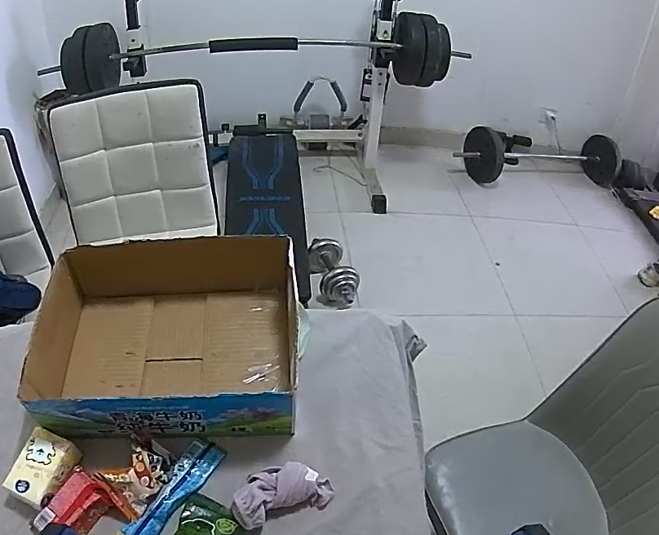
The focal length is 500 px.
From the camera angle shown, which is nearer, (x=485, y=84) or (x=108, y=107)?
(x=108, y=107)

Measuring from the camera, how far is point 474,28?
2.151 m

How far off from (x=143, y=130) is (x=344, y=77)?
51.64 inches

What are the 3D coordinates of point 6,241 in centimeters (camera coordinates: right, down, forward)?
(-89.7, -11.6, 121.2)

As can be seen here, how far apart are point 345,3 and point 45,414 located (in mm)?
2084

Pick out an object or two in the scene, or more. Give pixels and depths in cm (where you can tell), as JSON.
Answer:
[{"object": "crumpled lilac cloth", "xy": [285, 492], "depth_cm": 59.0}, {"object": "yellow tissue pack", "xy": [40, 464], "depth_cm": 55.0}, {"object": "red packet", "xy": [77, 499], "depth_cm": 53.4}, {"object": "orange snack bag", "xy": [137, 470]}, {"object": "grey chair", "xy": [609, 448], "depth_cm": 83.2}, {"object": "long blue packet", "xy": [174, 495], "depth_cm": 57.5}]

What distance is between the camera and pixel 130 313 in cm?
78.5

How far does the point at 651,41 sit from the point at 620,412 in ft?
7.539

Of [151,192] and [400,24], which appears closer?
[151,192]

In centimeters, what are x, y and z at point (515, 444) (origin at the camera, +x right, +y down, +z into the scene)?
(41.3, 37.1, 99.9)

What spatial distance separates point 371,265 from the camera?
6.446 feet

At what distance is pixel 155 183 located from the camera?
1.320m

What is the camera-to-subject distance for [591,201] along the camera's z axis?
2.433m

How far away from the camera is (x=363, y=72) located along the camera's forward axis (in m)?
2.272

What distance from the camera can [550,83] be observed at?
2351mm

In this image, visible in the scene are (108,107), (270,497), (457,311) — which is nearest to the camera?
(270,497)

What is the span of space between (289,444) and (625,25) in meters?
2.625

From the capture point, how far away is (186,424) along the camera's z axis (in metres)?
0.612
